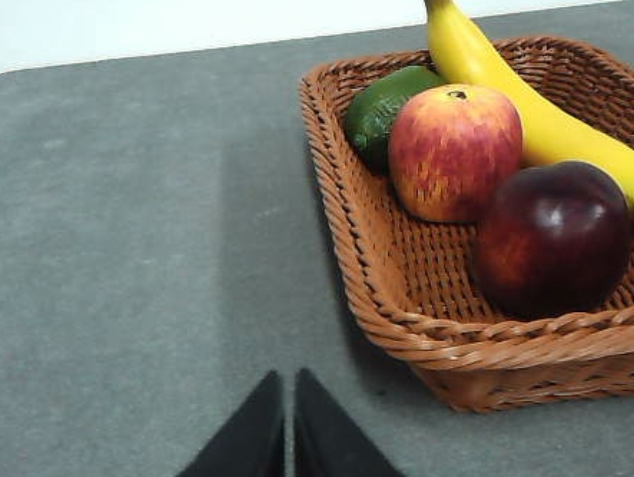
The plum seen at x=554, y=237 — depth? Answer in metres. 0.268m.
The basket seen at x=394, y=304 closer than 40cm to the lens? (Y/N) Y.
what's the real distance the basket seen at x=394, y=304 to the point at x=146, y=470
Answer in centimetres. 11.8cm.
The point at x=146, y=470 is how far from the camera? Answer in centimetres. 25.4cm.
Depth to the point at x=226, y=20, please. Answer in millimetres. 691mm.
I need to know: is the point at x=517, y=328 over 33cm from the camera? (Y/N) N.
